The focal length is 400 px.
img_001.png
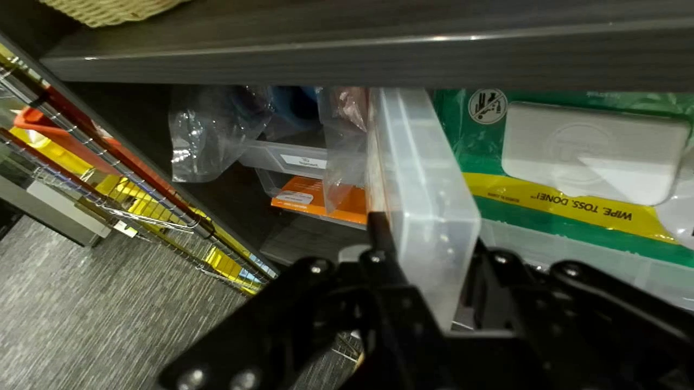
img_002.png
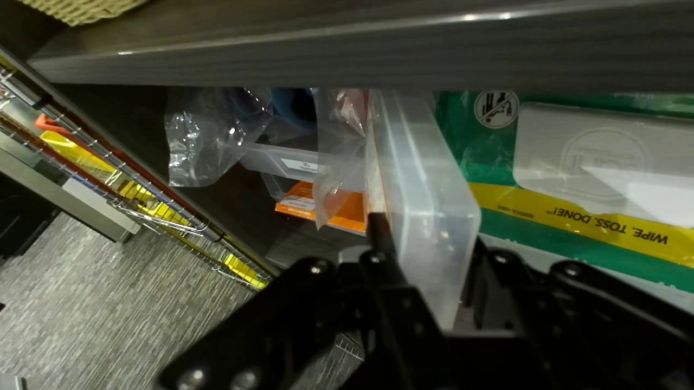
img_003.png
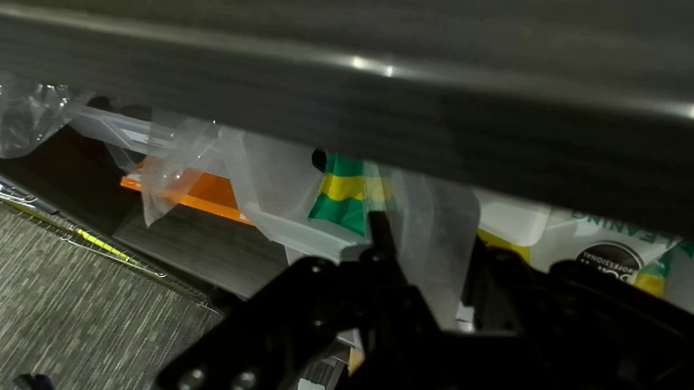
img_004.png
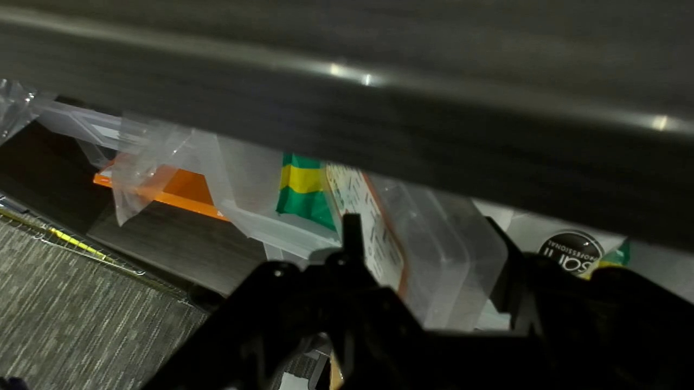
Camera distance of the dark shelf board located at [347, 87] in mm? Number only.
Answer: 59
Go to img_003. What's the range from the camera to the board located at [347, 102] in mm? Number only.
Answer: 65
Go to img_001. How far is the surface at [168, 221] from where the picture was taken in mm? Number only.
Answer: 823
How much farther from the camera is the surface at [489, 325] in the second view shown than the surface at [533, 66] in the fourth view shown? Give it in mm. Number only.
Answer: 69
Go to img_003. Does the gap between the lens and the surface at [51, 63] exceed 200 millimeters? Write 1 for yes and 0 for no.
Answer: 0
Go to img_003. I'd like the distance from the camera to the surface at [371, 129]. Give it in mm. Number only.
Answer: 68
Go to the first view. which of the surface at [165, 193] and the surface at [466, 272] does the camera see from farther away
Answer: surface at [165, 193]
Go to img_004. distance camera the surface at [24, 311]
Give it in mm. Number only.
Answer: 1991
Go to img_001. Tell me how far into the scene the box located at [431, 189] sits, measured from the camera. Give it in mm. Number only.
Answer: 137
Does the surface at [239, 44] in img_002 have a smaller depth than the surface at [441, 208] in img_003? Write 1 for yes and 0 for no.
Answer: 0
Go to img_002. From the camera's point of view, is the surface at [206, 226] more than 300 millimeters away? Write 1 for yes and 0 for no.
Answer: 1
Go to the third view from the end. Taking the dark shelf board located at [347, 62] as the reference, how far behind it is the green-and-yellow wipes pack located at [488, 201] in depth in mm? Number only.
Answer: 178
